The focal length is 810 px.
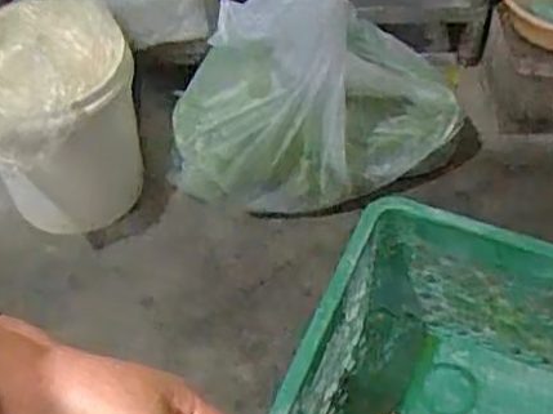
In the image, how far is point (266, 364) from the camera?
4.369 feet

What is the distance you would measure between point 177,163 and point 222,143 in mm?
134

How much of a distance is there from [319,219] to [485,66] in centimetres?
53.9

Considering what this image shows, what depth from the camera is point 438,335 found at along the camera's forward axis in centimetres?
84.4

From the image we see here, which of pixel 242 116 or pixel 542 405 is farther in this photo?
pixel 242 116

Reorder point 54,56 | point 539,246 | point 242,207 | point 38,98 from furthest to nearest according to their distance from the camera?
point 242,207, point 54,56, point 38,98, point 539,246

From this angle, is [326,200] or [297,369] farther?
[326,200]

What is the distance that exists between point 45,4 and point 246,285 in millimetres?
634

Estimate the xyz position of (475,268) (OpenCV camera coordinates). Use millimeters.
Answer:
(185, 58, 748)

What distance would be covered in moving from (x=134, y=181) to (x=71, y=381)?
1.344 meters

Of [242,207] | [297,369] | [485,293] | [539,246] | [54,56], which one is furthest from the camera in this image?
[242,207]

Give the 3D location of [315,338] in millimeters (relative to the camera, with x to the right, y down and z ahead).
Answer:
(31, 105, 647)

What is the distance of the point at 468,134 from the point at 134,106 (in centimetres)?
71.5

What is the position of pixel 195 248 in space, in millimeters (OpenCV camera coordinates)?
(-163, 83, 1641)

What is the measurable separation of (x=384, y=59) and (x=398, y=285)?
87.4 centimetres

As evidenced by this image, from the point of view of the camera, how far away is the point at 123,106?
1670 millimetres

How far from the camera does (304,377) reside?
623 mm

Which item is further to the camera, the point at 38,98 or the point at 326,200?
the point at 326,200

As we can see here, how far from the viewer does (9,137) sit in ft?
4.335

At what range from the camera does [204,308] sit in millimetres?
1588

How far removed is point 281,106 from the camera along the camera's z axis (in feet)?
4.888

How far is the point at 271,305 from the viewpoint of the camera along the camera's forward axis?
5.102 feet

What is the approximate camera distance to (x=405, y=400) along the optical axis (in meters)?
0.797
